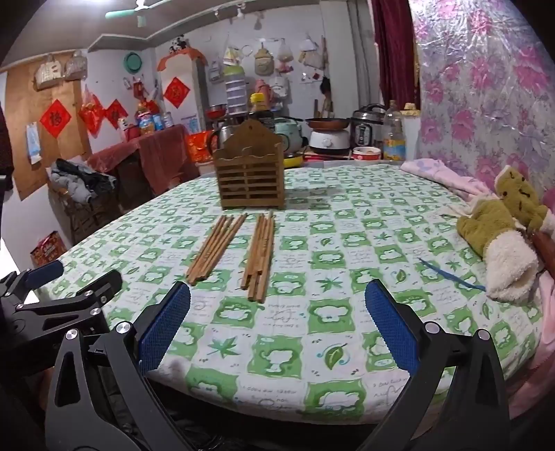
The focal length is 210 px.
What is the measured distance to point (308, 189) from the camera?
0.564 metres

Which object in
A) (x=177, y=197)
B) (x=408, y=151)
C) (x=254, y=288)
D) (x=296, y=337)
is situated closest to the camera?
(x=296, y=337)

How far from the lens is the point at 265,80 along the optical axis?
2.218 metres

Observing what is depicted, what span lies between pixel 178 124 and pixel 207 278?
237.1 cm

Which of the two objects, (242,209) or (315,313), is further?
(242,209)

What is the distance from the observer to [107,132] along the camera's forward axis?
186.4 cm

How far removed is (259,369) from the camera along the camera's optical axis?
0.461 ft

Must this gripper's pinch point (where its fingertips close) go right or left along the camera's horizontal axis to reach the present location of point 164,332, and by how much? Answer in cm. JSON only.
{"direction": "left", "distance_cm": 5.2}

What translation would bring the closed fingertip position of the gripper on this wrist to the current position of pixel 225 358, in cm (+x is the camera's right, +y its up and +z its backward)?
(-4.6, -8.0, -2.1)

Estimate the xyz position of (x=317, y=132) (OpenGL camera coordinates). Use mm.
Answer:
(208, 474, -1056)

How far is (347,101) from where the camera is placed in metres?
2.081

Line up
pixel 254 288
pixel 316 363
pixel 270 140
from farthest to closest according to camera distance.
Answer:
pixel 270 140, pixel 254 288, pixel 316 363

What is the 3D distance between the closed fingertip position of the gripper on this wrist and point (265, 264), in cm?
14.6

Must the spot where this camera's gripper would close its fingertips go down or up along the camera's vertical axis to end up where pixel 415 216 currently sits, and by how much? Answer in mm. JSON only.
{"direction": "up", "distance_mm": 47}

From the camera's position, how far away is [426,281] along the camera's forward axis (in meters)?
0.206

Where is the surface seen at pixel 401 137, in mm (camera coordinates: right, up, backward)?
(543, 369, -774)

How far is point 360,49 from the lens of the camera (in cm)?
170.4

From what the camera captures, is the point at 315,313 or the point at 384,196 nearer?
the point at 315,313

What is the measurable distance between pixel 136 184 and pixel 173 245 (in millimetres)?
2478

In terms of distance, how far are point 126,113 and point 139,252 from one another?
117.67 inches

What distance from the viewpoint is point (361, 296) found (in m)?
0.207

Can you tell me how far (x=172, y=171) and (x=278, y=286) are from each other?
2169 millimetres

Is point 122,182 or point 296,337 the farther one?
point 122,182

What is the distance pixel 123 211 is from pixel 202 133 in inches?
50.58

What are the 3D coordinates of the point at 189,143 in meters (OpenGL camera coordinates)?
(-0.990, 0.880, -2.142)

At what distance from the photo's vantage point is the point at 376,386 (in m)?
0.111

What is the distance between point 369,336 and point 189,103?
2.858 meters
